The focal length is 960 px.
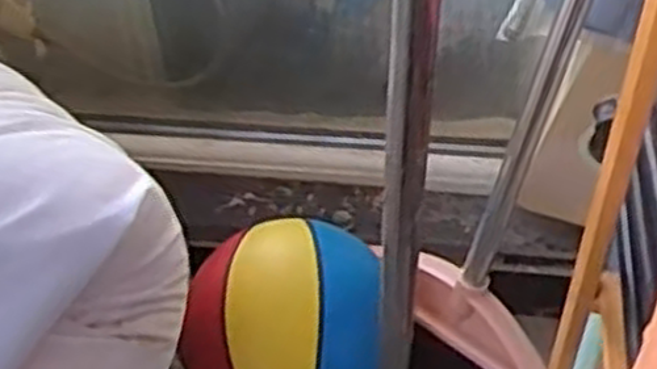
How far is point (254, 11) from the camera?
1.121 meters

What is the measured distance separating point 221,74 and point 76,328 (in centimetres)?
52.5

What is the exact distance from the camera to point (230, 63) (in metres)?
1.120

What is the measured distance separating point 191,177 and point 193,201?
26 mm

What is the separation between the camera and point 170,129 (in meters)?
1.099

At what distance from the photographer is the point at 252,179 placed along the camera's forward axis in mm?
1038

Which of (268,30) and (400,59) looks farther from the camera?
(268,30)

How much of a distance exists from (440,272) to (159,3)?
48.6 centimetres

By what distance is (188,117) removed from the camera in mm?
1124

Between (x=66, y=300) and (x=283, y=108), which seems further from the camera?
(x=283, y=108)

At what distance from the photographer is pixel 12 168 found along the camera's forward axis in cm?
61.6

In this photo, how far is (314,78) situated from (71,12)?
291 mm

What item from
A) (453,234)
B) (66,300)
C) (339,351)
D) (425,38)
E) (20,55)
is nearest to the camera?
(425,38)

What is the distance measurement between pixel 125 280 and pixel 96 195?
7.3cm

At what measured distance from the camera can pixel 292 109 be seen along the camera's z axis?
1.154 meters

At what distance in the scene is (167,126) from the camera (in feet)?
3.621

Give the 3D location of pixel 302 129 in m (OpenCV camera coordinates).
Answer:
(-0.030, -0.063, 1.110)

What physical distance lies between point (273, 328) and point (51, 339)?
8.65 inches

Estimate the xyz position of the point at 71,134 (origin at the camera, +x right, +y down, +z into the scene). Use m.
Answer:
(-0.177, -0.034, 0.663)

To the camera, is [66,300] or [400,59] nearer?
[400,59]

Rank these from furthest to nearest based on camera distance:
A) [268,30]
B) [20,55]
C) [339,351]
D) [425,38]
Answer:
[20,55]
[268,30]
[339,351]
[425,38]

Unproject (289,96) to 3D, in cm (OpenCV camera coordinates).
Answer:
(-4.6, -10.4, 114.1)

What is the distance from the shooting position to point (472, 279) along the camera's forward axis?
0.841 m
